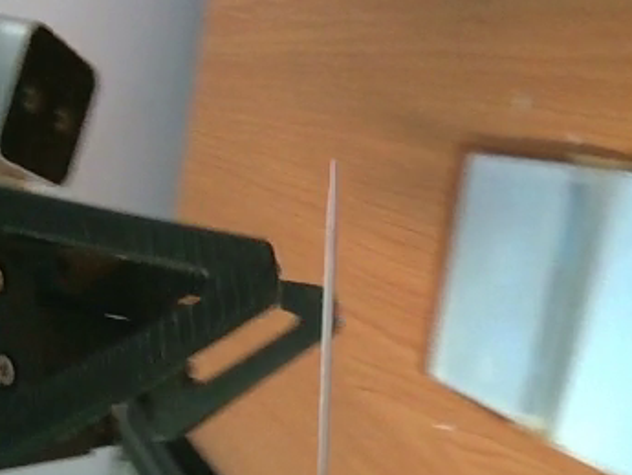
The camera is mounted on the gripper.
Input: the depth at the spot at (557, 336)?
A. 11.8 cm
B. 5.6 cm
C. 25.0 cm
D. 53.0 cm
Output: C.
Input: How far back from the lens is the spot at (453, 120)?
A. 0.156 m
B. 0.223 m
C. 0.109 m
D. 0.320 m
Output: D.
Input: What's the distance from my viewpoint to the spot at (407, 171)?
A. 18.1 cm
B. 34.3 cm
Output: B.
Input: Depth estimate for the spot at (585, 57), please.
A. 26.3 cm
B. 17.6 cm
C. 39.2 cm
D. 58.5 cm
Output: A.
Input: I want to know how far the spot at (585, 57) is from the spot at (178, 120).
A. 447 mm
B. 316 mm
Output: A.
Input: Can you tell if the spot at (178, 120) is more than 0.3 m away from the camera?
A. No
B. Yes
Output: B.
